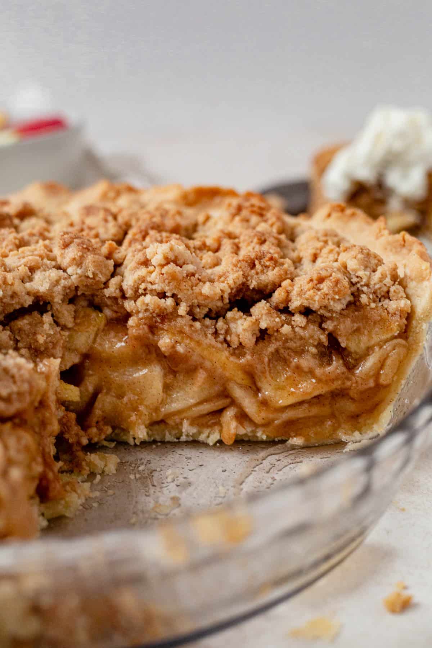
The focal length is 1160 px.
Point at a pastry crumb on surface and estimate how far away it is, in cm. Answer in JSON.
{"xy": [318, 629], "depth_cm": 32.2}
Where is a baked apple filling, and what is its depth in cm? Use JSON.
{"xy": [212, 391], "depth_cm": 38.8}
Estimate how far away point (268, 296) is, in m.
0.384
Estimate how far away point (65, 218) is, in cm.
41.9
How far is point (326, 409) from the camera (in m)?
0.390
